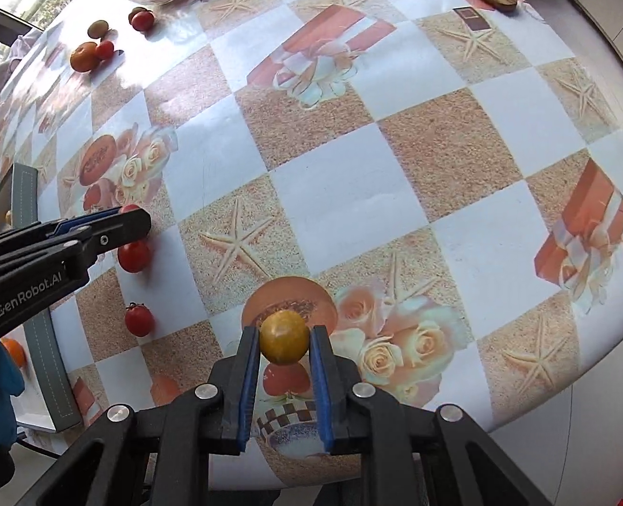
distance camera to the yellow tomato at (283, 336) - 114 mm
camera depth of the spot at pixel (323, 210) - 150 mm
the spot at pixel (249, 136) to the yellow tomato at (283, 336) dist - 115 mm
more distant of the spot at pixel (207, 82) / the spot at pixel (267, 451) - the spot at pixel (207, 82)
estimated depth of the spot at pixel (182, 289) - 164 mm
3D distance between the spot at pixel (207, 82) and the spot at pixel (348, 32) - 102 mm
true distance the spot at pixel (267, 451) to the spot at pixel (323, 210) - 142 mm
